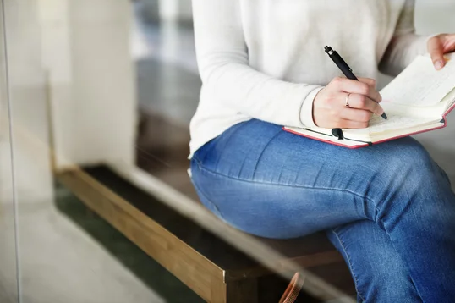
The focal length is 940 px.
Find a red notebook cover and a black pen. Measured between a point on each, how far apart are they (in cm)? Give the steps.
Red notebook cover: at (402, 135), depth ≈ 106.8 cm
Black pen: at (343, 67), depth ≈ 111.3 cm
Gap in the image plane ≈ 10.2 cm
Depth gap = 111.3 - 106.8 = 4.5 cm
Straight-line distance = √(gap in the image plane² + depth gap²) = √(10.2² + 4.5²) = 11.1 cm
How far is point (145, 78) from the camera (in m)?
1.541
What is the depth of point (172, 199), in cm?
146.0
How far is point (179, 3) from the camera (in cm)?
134.2
